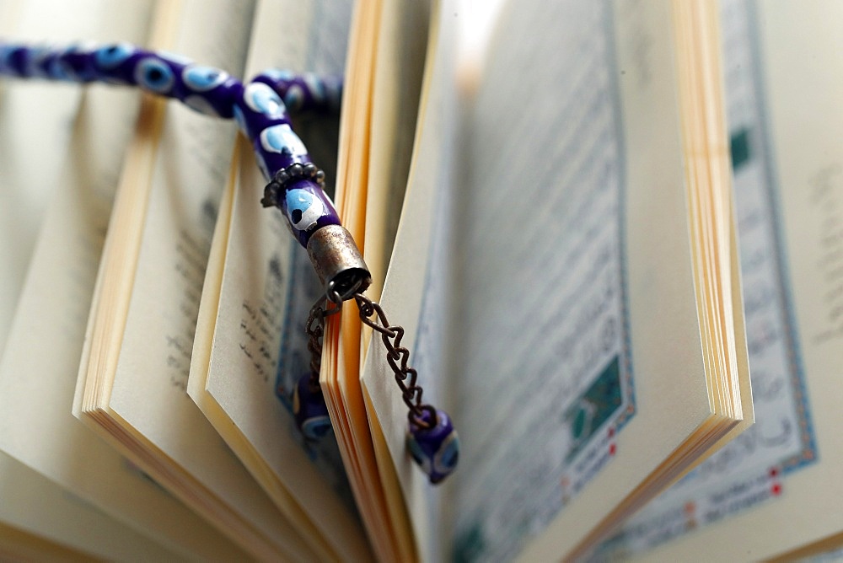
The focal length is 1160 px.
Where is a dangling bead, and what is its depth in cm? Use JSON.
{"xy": [434, 444], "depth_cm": 16.9}
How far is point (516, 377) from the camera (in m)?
0.209
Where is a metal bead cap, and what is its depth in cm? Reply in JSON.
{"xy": [338, 261], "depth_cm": 14.6}
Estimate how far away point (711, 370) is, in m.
0.148
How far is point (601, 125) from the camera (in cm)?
20.0
